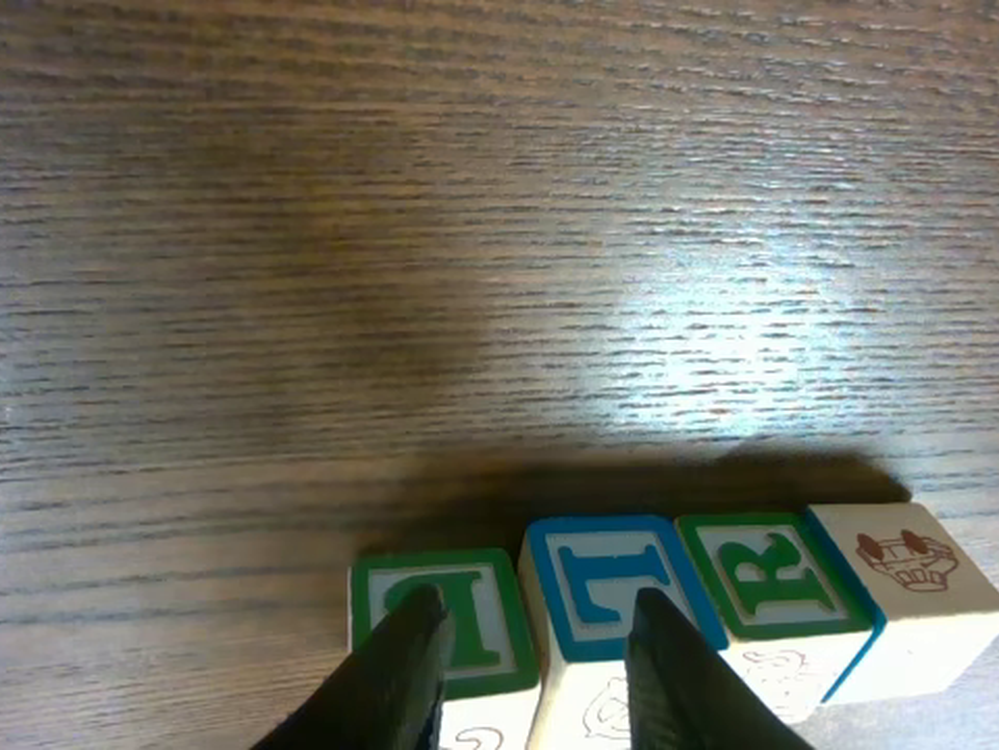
[request] Is the straight-line separation between the cube at 929,594 and the gripper's fingertips more than 20 centimeters? Return a boolean.
[reply] false
[request] if the gripper shifts left, is it moving away from the block at 796,617? Return a boolean.
[reply] true
